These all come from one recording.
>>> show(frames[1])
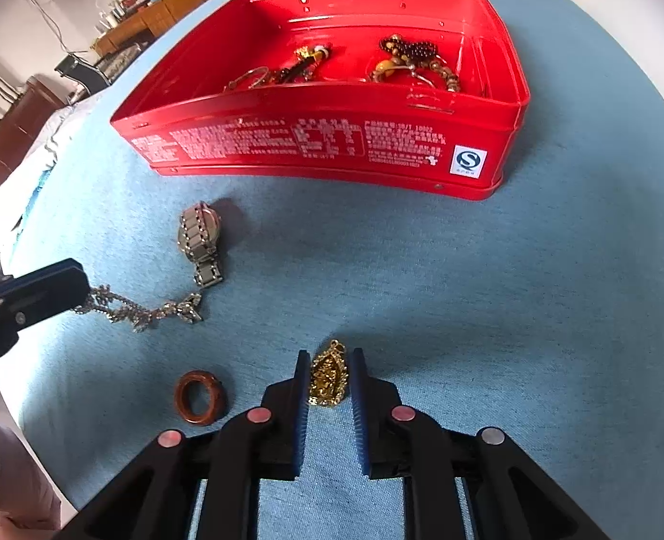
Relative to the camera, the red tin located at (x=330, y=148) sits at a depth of 14 cm.
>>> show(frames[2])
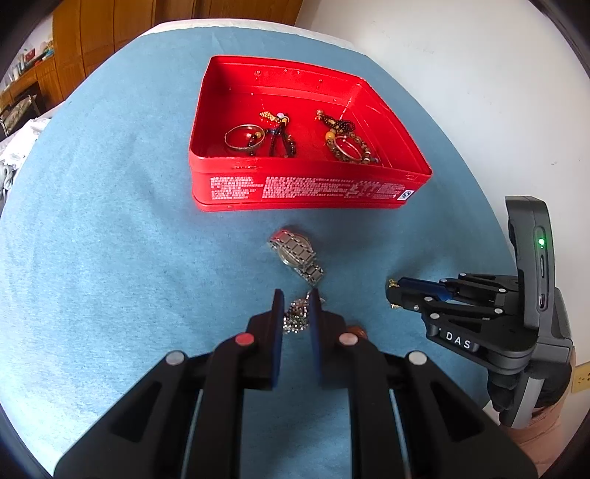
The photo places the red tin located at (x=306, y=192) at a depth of 20 cm.
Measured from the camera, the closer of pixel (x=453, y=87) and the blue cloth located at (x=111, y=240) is the blue cloth located at (x=111, y=240).
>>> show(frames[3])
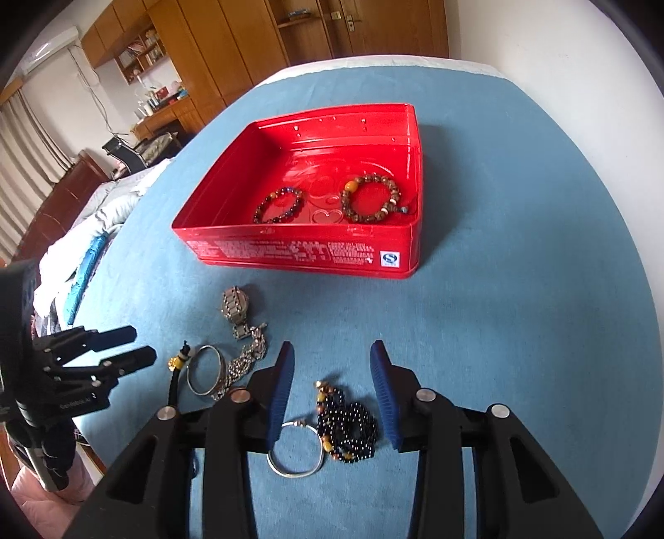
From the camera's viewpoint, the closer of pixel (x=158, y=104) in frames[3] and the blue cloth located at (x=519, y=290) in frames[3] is the blue cloth located at (x=519, y=290) in frames[3].
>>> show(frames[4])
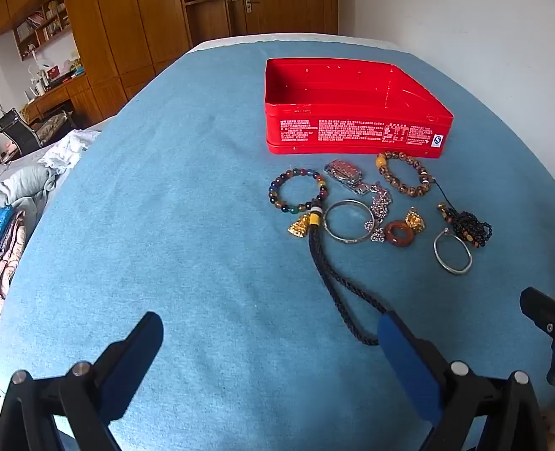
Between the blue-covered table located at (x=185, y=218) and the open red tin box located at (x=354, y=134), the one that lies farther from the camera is the open red tin box.
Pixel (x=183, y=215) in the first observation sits 16 cm from the camera.
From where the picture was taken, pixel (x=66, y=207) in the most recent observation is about 28 cm away.
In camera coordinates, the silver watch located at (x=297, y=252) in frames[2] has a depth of 19 cm.
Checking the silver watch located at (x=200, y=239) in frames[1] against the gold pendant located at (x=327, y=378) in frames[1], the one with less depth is the gold pendant.
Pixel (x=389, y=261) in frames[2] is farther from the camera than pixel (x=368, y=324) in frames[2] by 4 cm.
